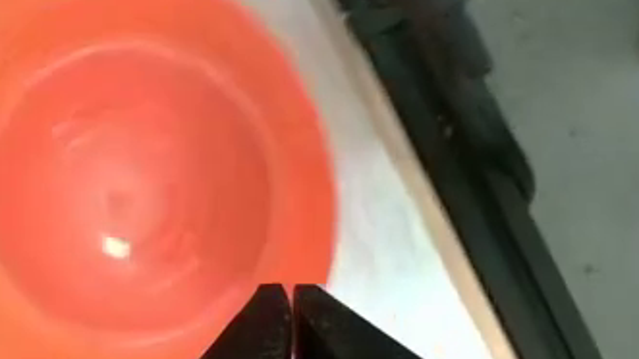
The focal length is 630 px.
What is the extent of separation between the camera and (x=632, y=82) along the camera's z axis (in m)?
1.04

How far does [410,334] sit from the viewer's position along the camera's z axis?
0.20 meters

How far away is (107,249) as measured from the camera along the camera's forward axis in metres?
0.18

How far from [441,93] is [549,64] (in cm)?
91.8

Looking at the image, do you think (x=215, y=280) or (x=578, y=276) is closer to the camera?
(x=215, y=280)

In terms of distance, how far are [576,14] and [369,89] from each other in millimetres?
955

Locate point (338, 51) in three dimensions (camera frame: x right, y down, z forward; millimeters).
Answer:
(5, -37, 185)

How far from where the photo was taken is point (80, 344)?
178 millimetres

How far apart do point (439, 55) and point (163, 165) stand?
0.08 m

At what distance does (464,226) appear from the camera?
0.19m

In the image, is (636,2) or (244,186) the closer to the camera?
(244,186)

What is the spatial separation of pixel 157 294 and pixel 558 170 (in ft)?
3.10

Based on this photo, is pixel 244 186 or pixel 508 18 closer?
pixel 244 186

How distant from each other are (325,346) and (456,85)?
0.363 feet

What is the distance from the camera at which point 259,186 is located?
0.19m

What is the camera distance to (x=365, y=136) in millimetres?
191

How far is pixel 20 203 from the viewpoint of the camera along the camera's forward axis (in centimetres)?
17.9

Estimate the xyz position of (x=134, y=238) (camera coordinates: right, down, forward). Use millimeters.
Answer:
(-56, 18, 184)

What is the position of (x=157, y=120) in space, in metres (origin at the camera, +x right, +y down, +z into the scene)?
(-0.049, -0.018, 0.185)

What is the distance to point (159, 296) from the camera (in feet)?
0.61

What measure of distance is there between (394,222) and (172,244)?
0.223ft
